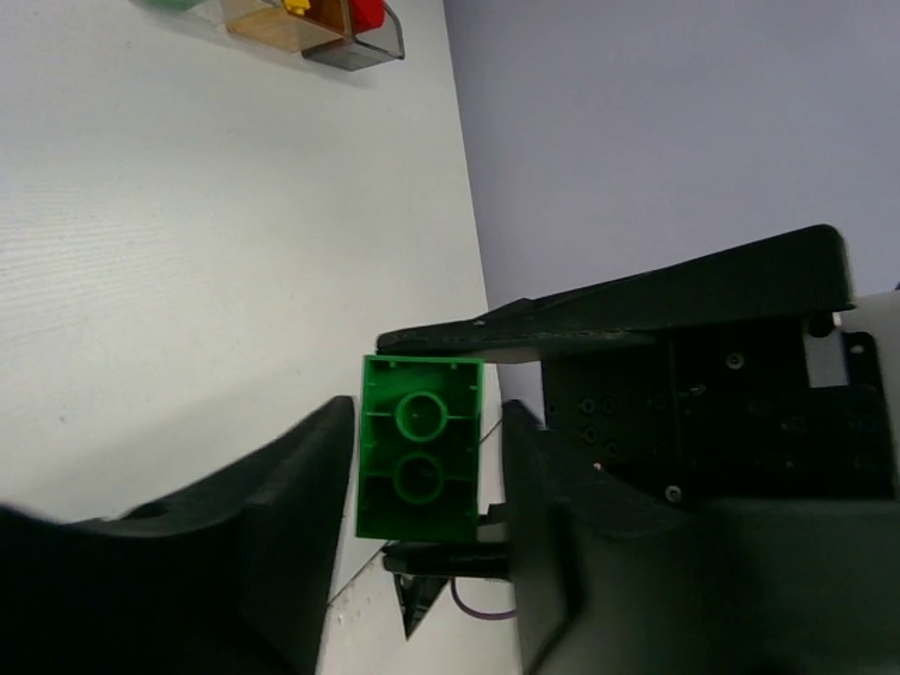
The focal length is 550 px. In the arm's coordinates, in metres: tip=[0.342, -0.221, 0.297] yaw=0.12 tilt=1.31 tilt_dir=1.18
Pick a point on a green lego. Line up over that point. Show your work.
Green lego: pixel (419, 425)
Spot straight below the gripper: (424, 408)
Error right in the image ≈ -0.012 m
Error up in the image ≈ -0.004 m
Image right, in the arm's axes = (cos(yaw), sin(yaw)) = (cos(0.12), sin(0.12)) = (0.993, 0.120)
Image up, in the arm's axes = (-sin(yaw), cos(yaw)) = (-0.120, 0.993)
Move = error right * image right + error up * image up = -0.012 * (0.993, 0.120) + (-0.004) * (-0.120, 0.993) = (-0.011, -0.005) m
New position = tip + move = (0.342, -0.221) + (-0.011, -0.005) = (0.331, -0.226) m
Length of the move = sqrt((-0.011)^2 + (-0.005)^2) = 0.012 m
Already lined up (within 0.02 m)? 0.012 < 0.02, so yes
